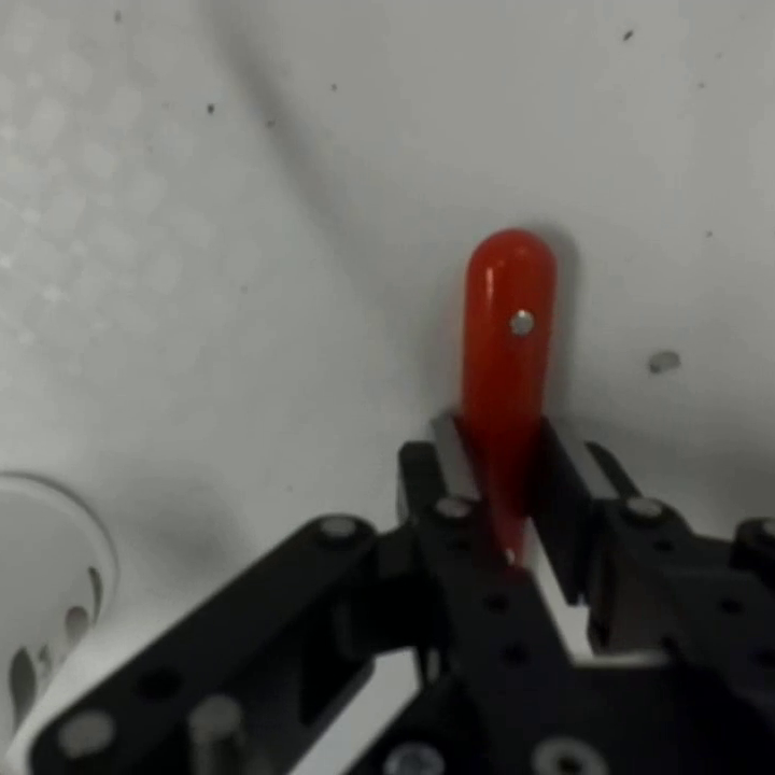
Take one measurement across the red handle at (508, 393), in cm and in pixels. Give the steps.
True size: about 1.7 cm
Opposite edges: (461, 391), (544, 396)
Apparent size = sqrt((544 - 461)^2 + (396 - 391)^2) = 83 px
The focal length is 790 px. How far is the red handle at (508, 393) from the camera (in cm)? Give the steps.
Depth = focal length * true size / apparent size = 790 * 1.7 / 83 = 16.2 cm
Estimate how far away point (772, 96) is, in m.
0.148
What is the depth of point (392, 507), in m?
0.181
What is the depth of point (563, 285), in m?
0.162
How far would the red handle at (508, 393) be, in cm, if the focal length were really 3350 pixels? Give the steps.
Depth = focal length * true size / apparent size = 3350 * 1.7 / 83 = 68.6 cm
